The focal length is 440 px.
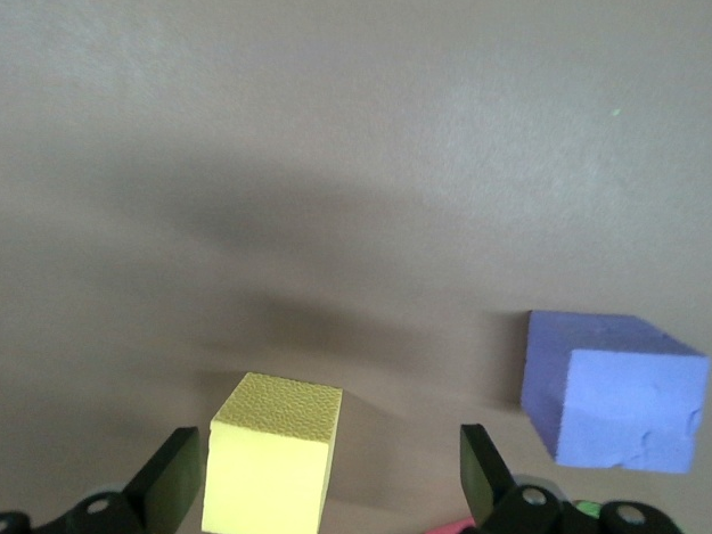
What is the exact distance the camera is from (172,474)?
0.415 feet

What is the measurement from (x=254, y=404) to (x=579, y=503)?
206mm

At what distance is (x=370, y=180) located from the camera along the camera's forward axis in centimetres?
23.8

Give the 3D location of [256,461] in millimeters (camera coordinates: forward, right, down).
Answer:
(210, -47, 93)

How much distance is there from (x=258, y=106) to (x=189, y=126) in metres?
0.040

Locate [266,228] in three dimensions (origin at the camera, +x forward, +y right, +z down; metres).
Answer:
(0.248, -0.050, -0.022)

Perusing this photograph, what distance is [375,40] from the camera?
0.735ft

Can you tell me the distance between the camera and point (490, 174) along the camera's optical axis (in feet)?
0.762

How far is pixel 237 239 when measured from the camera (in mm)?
250

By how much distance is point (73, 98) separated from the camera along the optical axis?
0.242 metres

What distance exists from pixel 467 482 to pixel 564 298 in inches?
5.55

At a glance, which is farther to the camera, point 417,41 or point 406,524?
point 406,524

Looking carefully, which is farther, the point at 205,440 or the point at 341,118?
the point at 205,440

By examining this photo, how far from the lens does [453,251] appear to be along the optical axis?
0.242 m

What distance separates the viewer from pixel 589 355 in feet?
0.626

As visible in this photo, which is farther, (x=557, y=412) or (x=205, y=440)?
(x=205, y=440)

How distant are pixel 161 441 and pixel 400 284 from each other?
0.602ft
